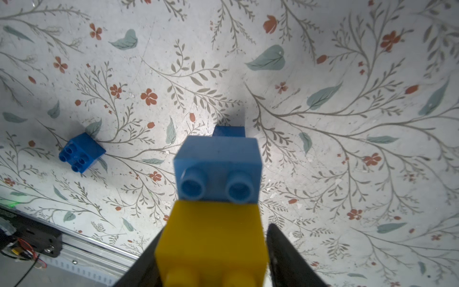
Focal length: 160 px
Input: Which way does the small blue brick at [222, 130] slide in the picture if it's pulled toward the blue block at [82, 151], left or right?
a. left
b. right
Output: a. left
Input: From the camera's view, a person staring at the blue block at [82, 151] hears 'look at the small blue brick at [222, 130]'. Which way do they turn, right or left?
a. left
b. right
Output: b. right
